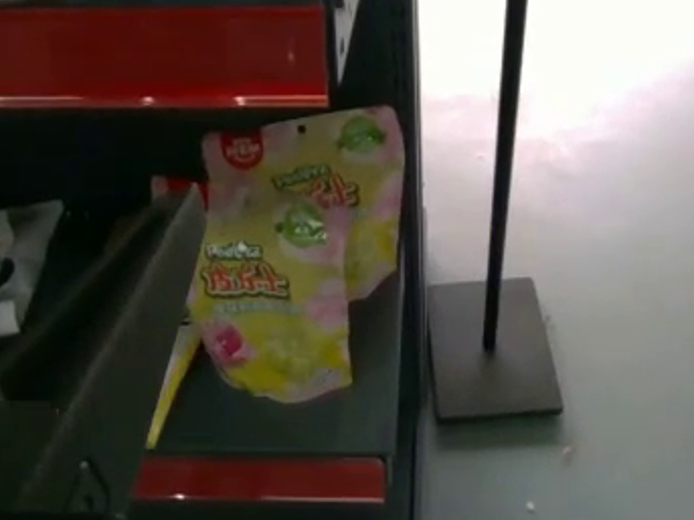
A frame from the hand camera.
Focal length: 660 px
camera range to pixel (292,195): 524 mm
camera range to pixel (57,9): 276 mm
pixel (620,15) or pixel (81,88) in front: pixel (81,88)
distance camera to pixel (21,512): 68 mm
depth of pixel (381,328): 660 mm
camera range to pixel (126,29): 276 mm
